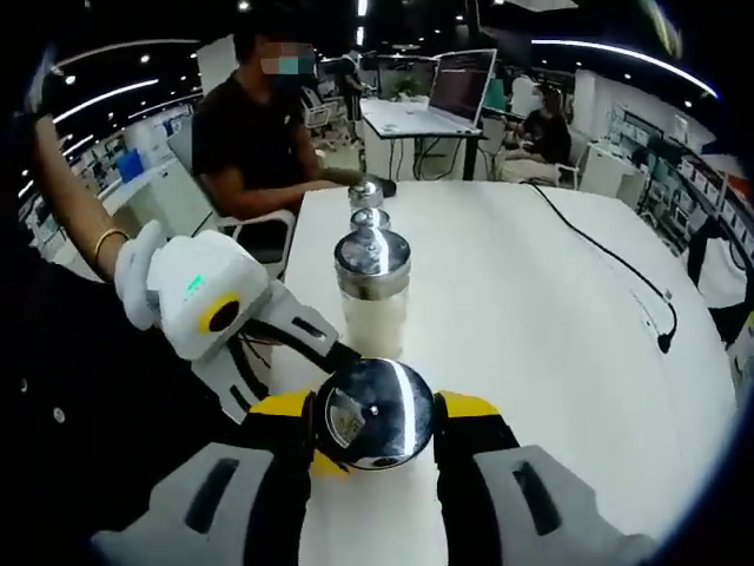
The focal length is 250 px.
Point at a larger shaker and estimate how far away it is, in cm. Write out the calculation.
Pixel: (372, 258)
Edge pixels: (342, 291), (407, 294)
Span in the image = √((407 − 342)² + (294 − 291)²) = 65 px
Actual span ≈ 4.7 cm
Depth = focal length × actual span ÷ span in the image = 250 × 4.7 ÷ 65 = 18.1 cm
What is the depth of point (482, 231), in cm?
39.1
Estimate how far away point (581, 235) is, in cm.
38.8
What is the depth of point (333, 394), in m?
0.10
